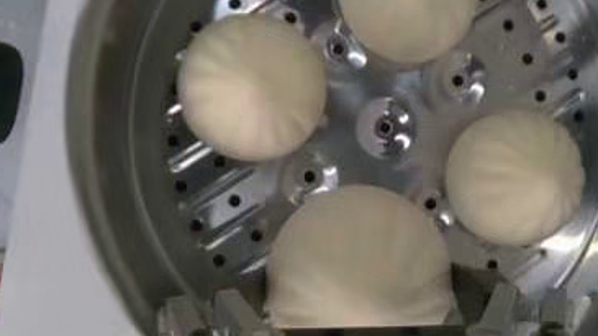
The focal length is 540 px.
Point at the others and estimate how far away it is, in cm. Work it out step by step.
Pixel: (251, 87)
Edges: (177, 87), (325, 87)
Size in the image = 325 - 177 = 148 px
Actual size ≈ 7.3 cm
Distance = focal length · actual size / size in the image = 540 · 7.3 / 148 = 26.6 cm
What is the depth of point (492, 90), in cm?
30.8
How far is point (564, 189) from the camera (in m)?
0.274
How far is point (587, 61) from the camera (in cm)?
30.7
